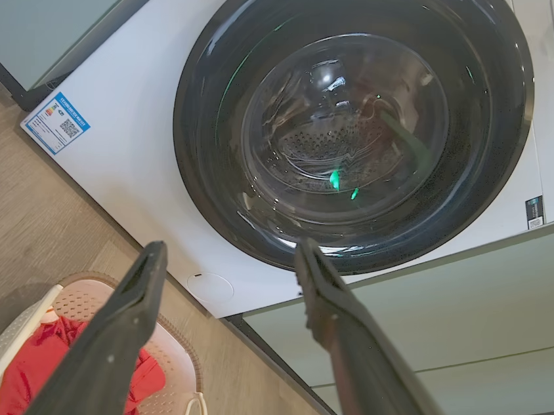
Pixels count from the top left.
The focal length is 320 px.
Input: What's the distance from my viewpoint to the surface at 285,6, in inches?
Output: about 14.3 in
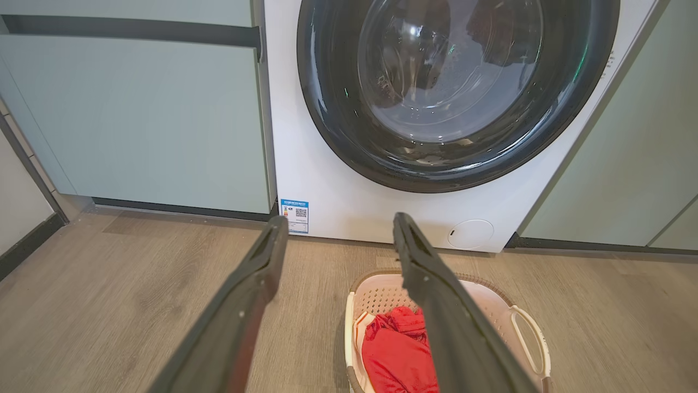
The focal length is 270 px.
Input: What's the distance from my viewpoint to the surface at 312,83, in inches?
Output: about 17.5 in
